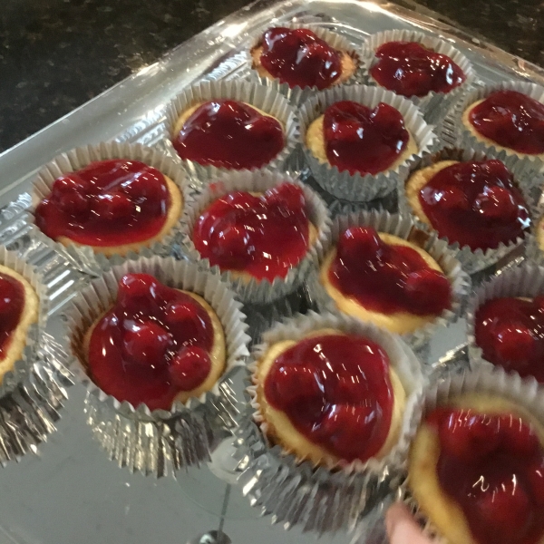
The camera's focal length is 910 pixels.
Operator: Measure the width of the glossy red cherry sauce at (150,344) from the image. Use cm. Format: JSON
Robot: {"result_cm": 4.2}
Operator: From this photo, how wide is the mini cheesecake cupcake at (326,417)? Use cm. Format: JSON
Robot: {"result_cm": 7.3}
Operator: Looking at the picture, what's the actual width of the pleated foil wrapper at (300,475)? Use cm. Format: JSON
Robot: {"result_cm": 7.8}
